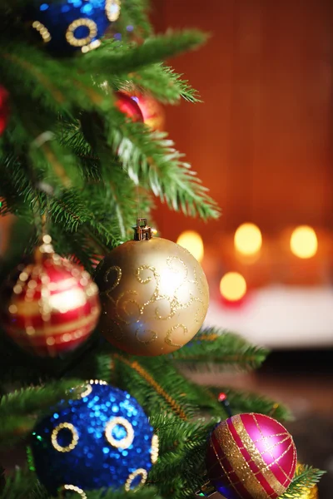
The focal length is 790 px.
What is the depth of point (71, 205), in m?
0.563
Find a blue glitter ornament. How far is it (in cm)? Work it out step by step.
Location: (94, 443)
Opposite edges: (34, 458), (151, 427)
Apparent size = sqrt((151 - 34)^2 + (458 - 427)^2) = 121 px
Real size: about 7.9 cm
Distance = focal length * real size / apparent size = 790 * 7.9 / 121 = 51.6 cm
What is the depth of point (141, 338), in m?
0.542
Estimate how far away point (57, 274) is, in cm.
48.3
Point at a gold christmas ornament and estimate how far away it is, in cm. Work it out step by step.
Location: (151, 295)
Opposite edges: (145, 219), (155, 353)
Apparent size = sqrt((155 - 145)^2 + (353 - 219)^2) = 134 px
Real size: about 9.2 cm
Distance = focal length * real size / apparent size = 790 * 9.2 / 134 = 54.2 cm
